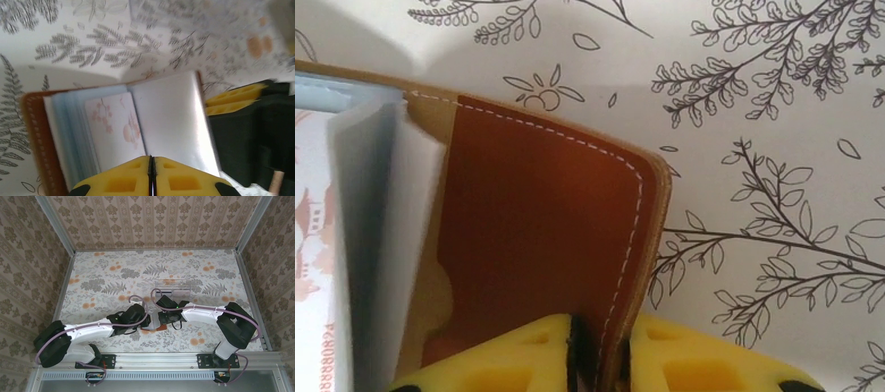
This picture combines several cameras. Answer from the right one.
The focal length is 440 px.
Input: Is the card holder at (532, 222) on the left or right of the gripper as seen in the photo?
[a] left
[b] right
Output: a
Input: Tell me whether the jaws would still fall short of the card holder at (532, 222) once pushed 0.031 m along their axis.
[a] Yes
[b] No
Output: b
